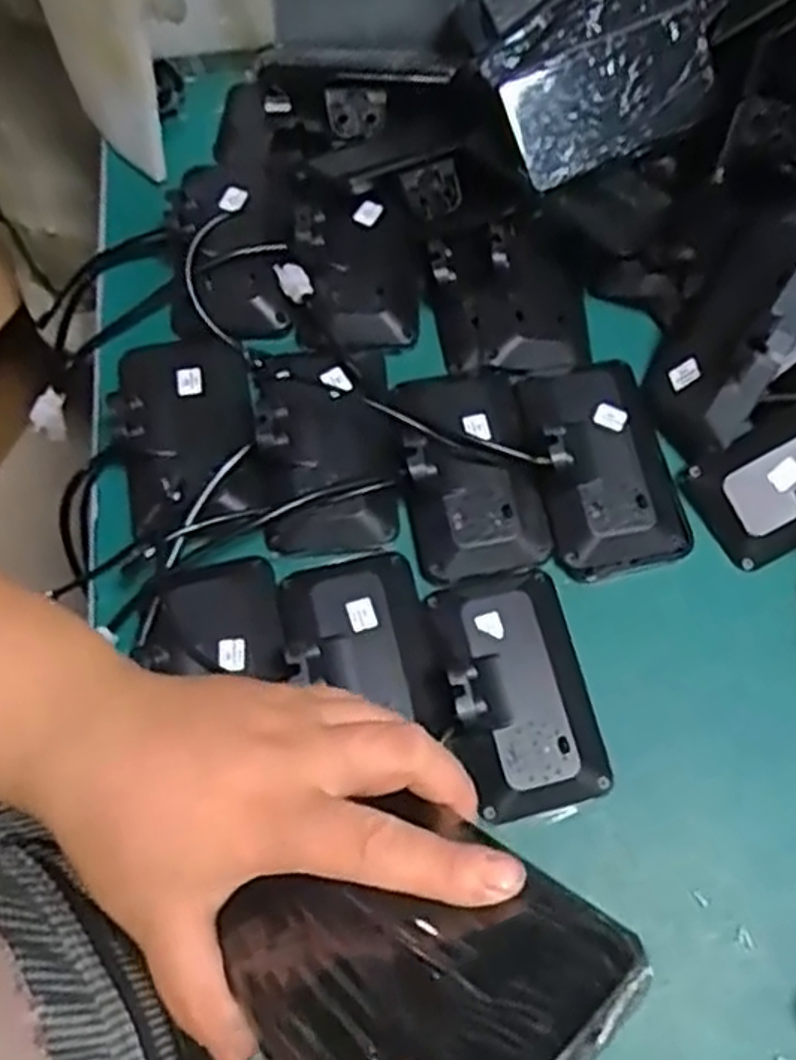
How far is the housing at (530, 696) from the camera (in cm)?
58.8
